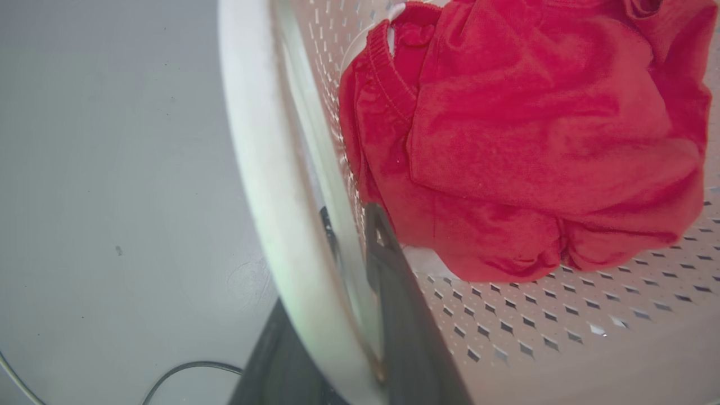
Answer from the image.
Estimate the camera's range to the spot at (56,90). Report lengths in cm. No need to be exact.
About 38 centimeters from the camera.
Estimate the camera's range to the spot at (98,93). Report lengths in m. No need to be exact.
The depth is 0.38 meters.
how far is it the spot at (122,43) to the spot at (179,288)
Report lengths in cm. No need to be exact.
Close to 35 centimeters.
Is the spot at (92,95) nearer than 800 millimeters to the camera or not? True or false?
True
